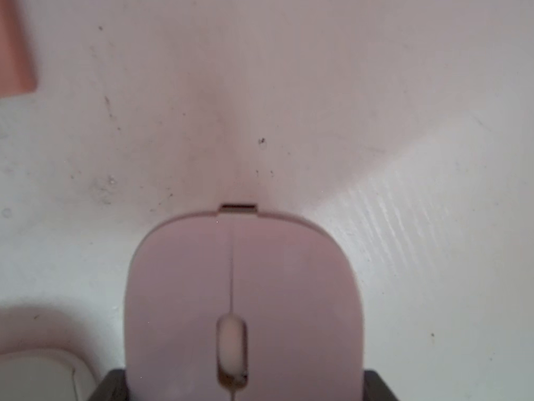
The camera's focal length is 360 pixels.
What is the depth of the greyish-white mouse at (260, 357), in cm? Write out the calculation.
True span ≈ 5.1 cm
Edge pixels: (125, 357), (362, 357)
Span in the image = 362 − 125 = 237 px
Distance from the camera = focal length × true span / span in the image = 360 × 5.1 / 237 = 7.7 cm
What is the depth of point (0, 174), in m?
0.125
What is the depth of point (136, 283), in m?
0.077
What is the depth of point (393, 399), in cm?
7.5
